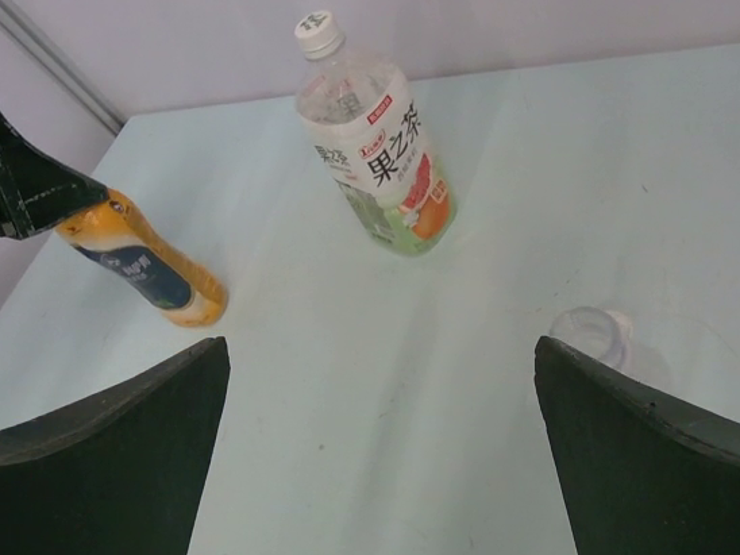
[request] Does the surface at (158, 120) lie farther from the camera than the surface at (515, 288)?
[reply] yes
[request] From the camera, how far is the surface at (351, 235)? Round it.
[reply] 56 cm
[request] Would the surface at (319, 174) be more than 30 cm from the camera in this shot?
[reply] yes
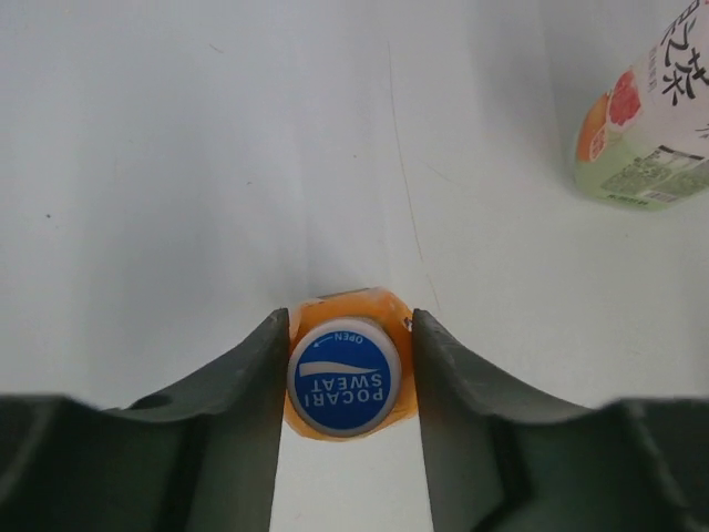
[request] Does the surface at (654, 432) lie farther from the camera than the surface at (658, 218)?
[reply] no
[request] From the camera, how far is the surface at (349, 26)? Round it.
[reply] 36 cm
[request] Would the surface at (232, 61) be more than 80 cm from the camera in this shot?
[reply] no
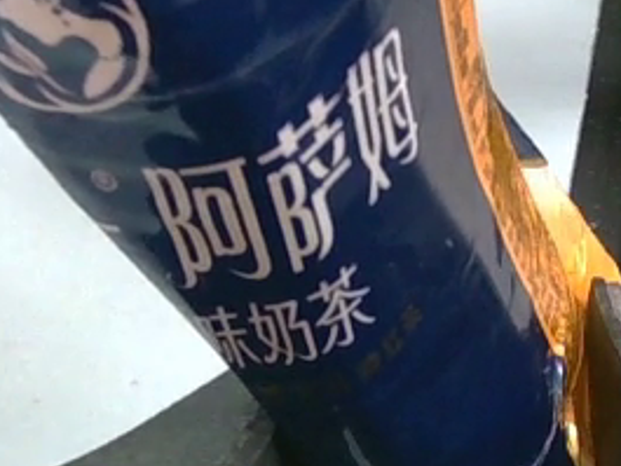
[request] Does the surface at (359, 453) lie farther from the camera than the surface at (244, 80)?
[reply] yes
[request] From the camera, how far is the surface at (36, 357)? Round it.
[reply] 41 cm
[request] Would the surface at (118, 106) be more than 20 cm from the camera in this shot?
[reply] no
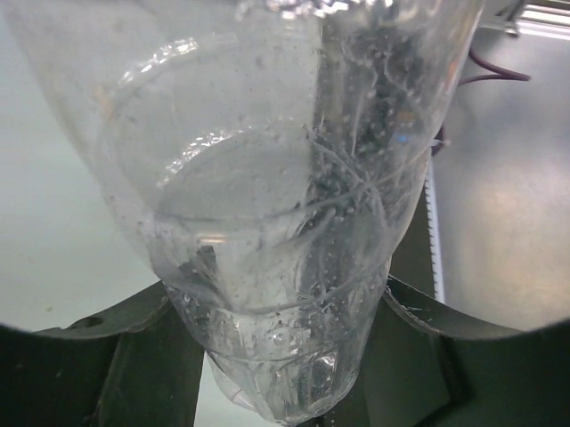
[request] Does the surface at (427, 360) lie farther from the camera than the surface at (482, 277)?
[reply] no
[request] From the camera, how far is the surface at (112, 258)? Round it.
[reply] 37 cm
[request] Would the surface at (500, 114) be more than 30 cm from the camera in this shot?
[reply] yes
